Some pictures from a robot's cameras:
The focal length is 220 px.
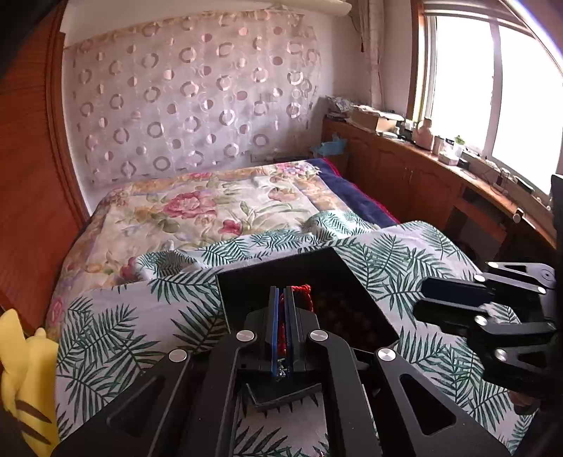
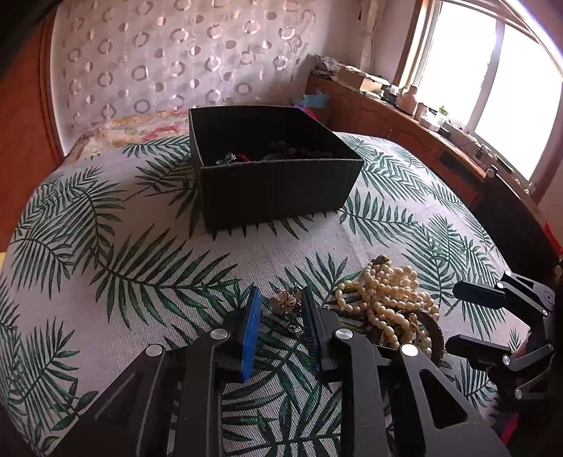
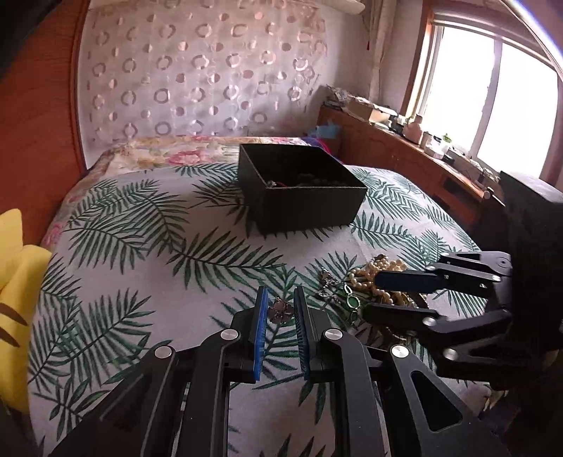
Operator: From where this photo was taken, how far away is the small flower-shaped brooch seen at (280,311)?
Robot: Approximately 4.9 inches.
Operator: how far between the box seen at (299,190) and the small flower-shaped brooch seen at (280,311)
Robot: It's about 4.8 inches.
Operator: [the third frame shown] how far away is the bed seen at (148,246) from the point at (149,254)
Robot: Around 0.5 inches, point to point.
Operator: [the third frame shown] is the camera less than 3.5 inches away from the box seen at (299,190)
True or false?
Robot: false
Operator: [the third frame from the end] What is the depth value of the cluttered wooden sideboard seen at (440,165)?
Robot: It's roughly 38.7 inches from the lens.
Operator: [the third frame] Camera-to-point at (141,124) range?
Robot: It's roughly 57.4 inches from the lens.
